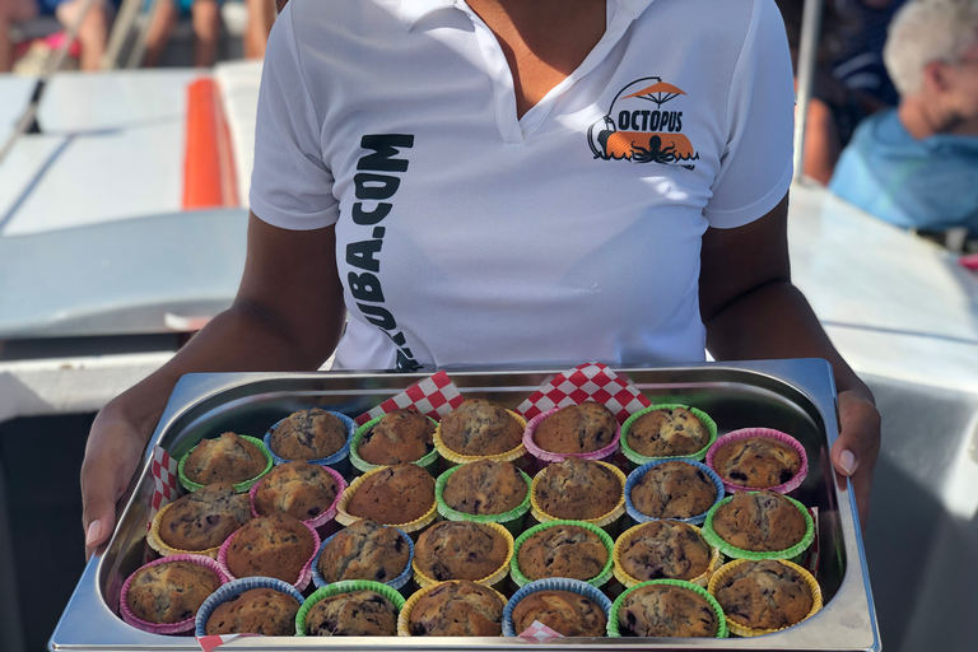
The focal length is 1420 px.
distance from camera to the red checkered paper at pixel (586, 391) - 112.3 cm
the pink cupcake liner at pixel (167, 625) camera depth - 93.8 cm
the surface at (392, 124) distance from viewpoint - 112.6 cm
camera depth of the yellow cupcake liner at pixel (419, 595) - 97.6 cm
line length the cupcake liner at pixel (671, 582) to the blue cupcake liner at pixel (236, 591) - 30.0 cm
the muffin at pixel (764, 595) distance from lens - 94.6 cm
